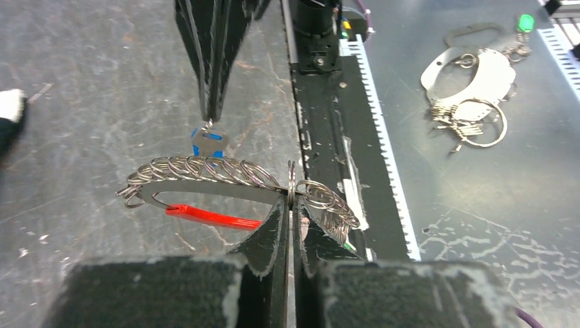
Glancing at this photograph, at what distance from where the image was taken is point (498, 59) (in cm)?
48.9

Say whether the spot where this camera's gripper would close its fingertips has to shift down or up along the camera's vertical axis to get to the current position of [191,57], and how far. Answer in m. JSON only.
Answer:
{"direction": "up", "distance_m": 0.093}

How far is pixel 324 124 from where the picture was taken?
442mm

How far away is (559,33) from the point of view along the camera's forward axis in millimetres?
544

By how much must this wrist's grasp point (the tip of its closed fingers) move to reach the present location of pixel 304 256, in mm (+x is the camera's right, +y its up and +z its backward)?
(5, -5, 72)

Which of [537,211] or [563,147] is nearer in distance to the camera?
[537,211]

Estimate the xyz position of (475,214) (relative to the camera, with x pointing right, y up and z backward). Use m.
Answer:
(0.243, -0.067, -0.394)

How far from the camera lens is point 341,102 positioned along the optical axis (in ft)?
1.50

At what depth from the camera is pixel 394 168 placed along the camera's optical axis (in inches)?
16.43

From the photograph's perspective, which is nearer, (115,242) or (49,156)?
(115,242)

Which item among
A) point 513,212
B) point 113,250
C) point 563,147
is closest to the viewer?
point 113,250

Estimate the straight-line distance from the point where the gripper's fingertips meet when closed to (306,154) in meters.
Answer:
0.28

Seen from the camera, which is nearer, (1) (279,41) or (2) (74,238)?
(2) (74,238)

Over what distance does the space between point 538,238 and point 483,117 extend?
18.5cm

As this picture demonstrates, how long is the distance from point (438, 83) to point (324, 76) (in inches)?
7.33

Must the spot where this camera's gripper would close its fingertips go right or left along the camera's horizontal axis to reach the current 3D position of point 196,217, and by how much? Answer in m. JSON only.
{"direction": "left", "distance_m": 0.060}

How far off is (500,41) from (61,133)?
73.2 centimetres

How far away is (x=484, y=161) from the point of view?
1.404 ft

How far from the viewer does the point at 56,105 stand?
43.4 centimetres

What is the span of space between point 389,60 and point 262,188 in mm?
443

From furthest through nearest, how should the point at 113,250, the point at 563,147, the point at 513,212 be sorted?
1. the point at 563,147
2. the point at 513,212
3. the point at 113,250

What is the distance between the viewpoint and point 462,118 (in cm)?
44.7

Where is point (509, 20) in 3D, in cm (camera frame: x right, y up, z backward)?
(40.5, 27.2, -55.0)

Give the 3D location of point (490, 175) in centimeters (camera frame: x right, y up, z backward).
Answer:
(28.0, -1.5, -42.0)

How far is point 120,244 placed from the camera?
0.36 metres

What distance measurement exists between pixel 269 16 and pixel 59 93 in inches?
14.18

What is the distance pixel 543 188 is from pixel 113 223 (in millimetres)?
584
